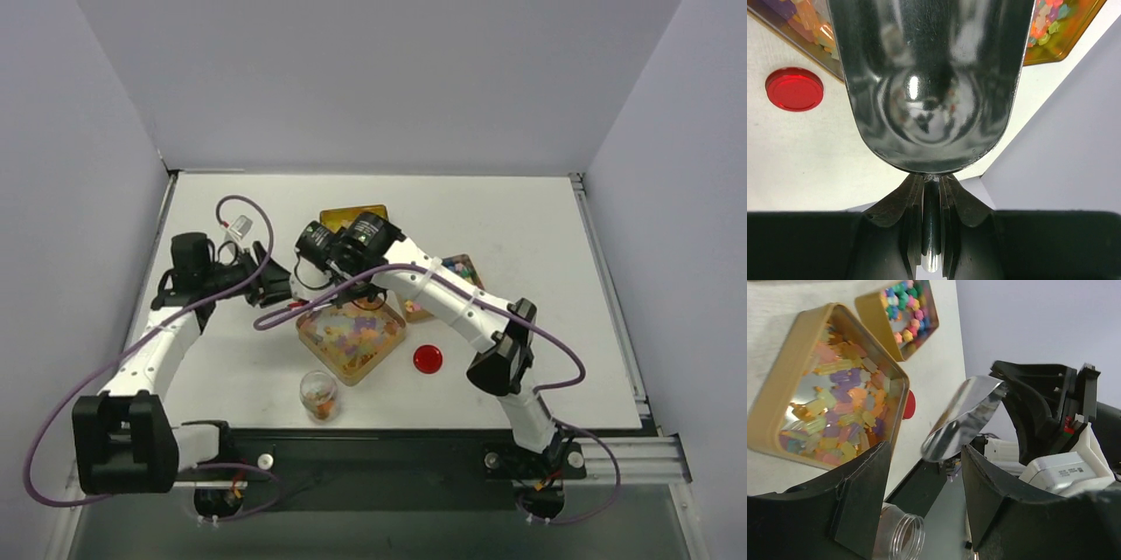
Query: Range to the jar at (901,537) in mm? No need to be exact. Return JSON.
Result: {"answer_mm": 268}
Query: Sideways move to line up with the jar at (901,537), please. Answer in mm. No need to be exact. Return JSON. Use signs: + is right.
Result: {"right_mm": -31}
